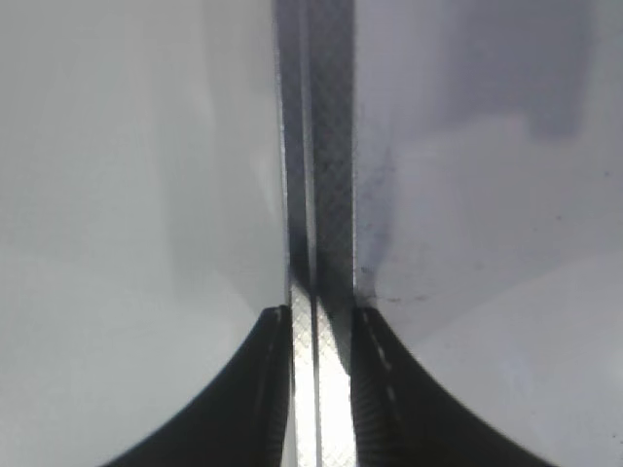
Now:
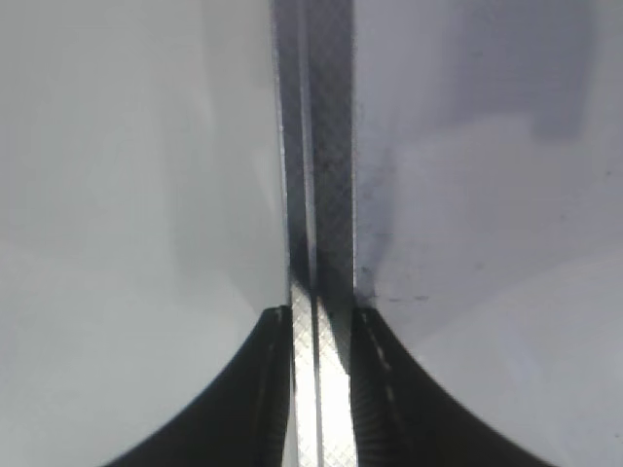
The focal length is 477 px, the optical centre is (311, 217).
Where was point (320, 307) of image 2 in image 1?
[320, 307]
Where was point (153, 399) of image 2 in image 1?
[151, 399]
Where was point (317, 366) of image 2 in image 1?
[317, 366]
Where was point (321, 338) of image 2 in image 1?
[321, 338]
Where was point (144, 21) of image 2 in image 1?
[145, 20]
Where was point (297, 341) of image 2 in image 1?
[296, 342]
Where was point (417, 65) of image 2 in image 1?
[417, 65]
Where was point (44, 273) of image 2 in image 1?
[42, 273]
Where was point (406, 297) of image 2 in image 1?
[405, 297]
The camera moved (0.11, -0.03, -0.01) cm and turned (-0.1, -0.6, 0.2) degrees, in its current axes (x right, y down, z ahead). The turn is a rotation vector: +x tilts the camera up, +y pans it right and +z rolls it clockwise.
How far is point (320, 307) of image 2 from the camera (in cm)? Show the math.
Match in image 1: (320, 307)
Lens distortion: small
Corrected for the turn = (320, 307) rotated by (0.1, 0.6, -0.2) degrees = (325, 306)
Shift in x = 325 - 320 = 5 px, too small to triangulate
Depth ≈ 11.9 cm
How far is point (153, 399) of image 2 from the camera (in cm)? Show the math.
Match in image 1: (151, 399)
Lens distortion: small
Corrected for the turn = (151, 399) rotated by (0.1, 0.6, -0.2) degrees = (157, 398)
Shift in x = 157 - 153 = 4 px, too small to triangulate
Depth ≈ 13.5 cm
